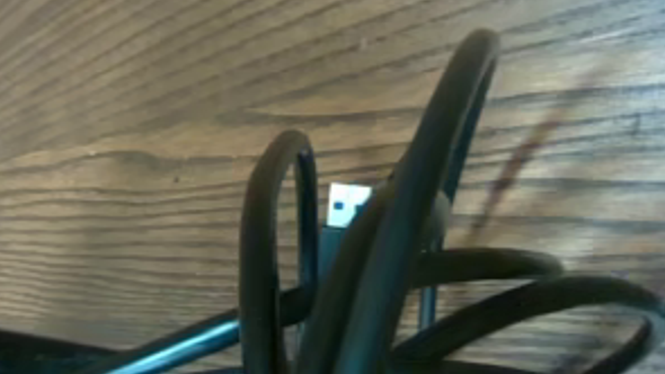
[request] What depth does the camera see the spot at pixel 636,199 at?
a) 38mm
b) 18mm
c) 82mm
d) 174mm
[reply] d
[request] Report the point-to-point distance between the spot at pixel 25,163 and the spot at pixel 253,100.
a) 290mm
b) 140mm
c) 68mm
[reply] b
[request] Determine the distance from the spot at pixel 636,199 to the spot at pixel 641,325.
a) 4mm
b) 30mm
c) 7mm
d) 15mm
[reply] b
